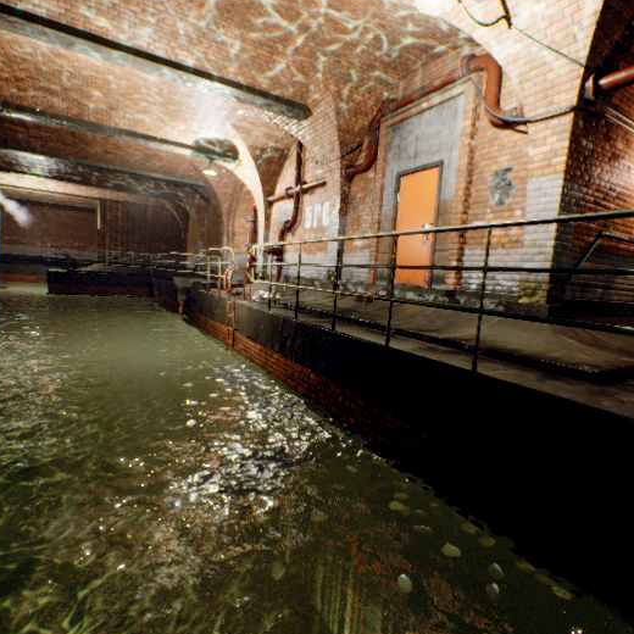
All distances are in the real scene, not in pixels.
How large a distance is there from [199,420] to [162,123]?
8923 millimetres

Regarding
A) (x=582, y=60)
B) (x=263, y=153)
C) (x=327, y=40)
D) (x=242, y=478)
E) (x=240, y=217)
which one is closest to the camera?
(x=582, y=60)

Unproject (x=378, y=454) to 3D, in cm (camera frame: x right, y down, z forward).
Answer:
(71, 156, 439)

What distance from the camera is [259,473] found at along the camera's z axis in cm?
815

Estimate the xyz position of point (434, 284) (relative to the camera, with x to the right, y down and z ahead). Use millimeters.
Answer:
(2089, -567, 6759)

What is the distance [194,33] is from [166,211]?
2086 centimetres

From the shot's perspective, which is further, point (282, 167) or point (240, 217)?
point (240, 217)

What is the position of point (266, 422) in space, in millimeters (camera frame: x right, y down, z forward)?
(-983, 2102, 7826)

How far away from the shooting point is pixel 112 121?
11020 millimetres

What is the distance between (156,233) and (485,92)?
23926mm

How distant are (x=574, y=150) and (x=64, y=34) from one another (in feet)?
25.9

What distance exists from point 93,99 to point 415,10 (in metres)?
8.37

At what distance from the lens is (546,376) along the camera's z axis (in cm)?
344

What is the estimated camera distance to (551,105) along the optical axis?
15.5 feet

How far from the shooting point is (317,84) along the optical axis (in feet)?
25.7

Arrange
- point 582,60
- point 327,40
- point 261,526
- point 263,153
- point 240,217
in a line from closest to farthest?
1. point 582,60
2. point 327,40
3. point 261,526
4. point 263,153
5. point 240,217

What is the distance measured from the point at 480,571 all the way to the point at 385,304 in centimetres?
478

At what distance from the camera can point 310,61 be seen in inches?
287

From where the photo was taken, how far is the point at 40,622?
679 centimetres

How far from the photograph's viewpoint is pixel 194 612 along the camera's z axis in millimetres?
6610

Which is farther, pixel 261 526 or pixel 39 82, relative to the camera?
pixel 39 82

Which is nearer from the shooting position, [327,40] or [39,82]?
[327,40]

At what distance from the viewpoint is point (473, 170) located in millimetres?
6156
